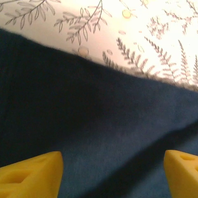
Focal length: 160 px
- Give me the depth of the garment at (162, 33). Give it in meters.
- 0.153 m
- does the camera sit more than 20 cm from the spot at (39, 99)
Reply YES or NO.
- NO
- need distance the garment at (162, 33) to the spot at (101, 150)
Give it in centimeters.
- 12.4 cm
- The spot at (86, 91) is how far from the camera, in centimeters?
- 12.1 cm
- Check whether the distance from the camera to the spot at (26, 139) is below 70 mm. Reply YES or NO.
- NO
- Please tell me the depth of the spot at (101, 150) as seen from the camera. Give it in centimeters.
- 12.1 cm
